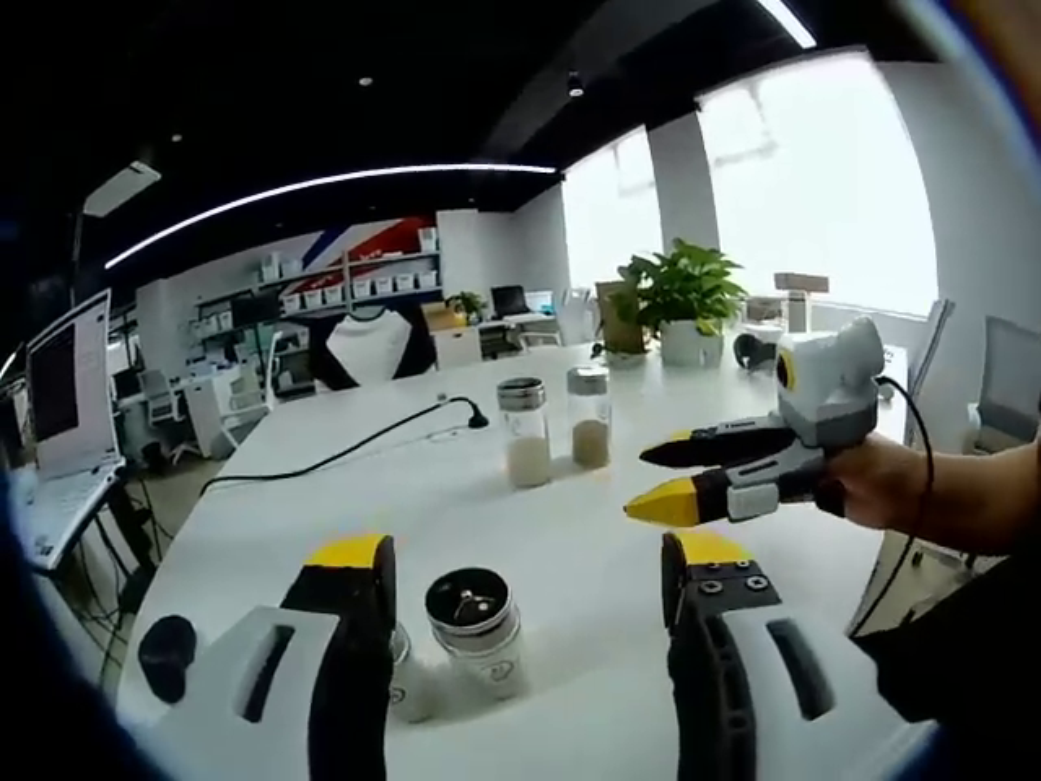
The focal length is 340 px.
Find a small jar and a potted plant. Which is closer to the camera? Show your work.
Small jar: at (522, 394), depth: about 37.0 cm
Potted plant: at (680, 293), depth: about 83.4 cm
Comparison: 37.0 < 83.4
Answer: small jar
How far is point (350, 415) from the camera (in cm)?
73.1
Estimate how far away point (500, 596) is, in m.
0.140
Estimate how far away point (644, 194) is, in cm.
281.8
